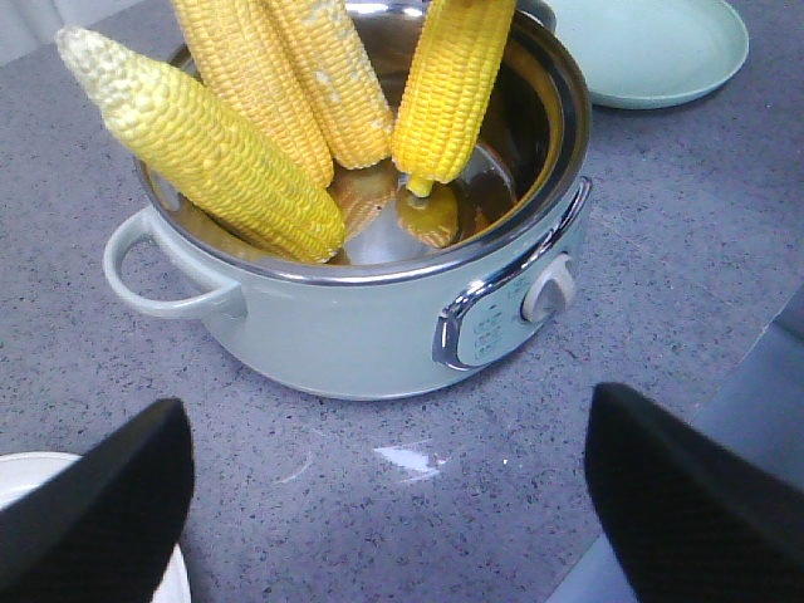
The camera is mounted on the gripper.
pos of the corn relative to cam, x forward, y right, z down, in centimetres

(25.6, -8.8, -6.2)

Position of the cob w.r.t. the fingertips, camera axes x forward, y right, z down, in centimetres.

(21.2, -8.3, -15.5)

